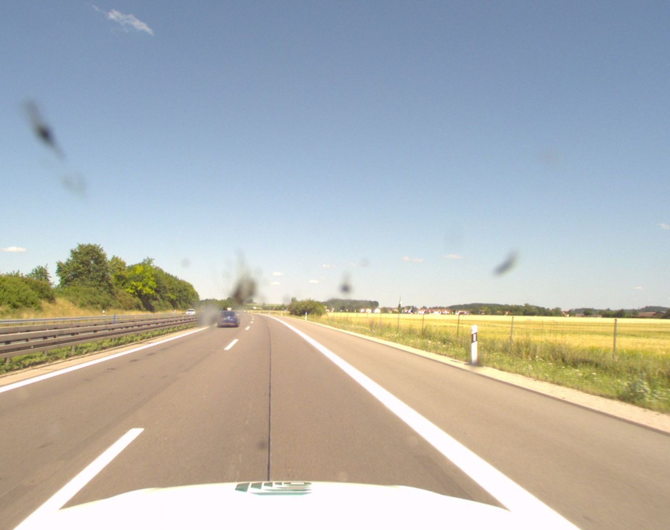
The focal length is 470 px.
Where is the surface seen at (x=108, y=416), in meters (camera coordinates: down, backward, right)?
(2.16, -6.22, -3.31)

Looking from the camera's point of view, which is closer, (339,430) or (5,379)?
(339,430)

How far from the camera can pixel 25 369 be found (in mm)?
10943

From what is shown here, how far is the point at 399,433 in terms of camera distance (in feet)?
18.7

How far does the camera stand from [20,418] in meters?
6.00

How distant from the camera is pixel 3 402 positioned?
23.1 ft

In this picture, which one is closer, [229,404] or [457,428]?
[457,428]

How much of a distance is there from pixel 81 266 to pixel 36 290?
18574 millimetres

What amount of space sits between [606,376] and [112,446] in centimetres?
1003

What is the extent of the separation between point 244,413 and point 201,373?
4516 millimetres

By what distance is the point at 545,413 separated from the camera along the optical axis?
6.89 m

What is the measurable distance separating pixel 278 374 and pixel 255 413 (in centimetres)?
390

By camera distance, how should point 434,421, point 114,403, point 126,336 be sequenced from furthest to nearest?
point 126,336
point 114,403
point 434,421

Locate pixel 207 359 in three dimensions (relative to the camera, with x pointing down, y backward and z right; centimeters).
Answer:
(287, -1382, -401)

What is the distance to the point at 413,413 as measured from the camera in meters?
6.71

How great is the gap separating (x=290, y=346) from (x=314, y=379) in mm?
8636

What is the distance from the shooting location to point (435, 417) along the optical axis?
6.52 m

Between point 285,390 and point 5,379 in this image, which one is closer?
point 285,390

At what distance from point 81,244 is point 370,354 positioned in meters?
72.4

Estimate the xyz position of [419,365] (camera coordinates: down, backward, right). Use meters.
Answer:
(2.60, -12.40, 2.10)

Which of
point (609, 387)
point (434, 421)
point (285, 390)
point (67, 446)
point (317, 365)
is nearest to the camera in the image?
point (67, 446)

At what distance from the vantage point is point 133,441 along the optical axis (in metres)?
5.03

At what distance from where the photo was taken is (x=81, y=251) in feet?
234
